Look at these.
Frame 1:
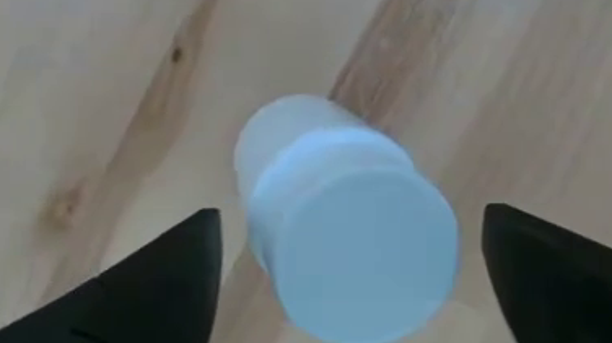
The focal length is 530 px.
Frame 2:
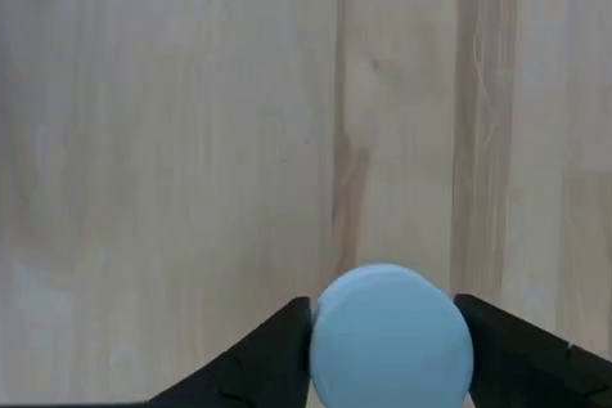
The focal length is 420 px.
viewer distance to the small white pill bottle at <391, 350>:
3.4 inches
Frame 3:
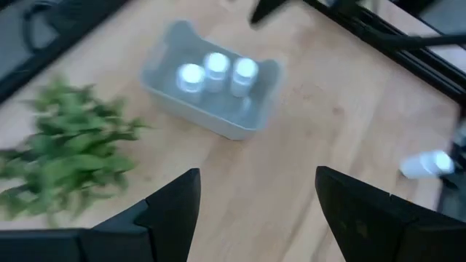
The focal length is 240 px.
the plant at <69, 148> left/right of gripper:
Left
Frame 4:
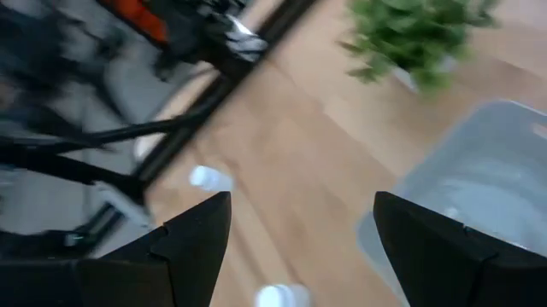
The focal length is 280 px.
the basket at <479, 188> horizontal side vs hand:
Right
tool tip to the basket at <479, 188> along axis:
6.9 inches
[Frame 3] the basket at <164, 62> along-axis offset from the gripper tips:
12.3 inches
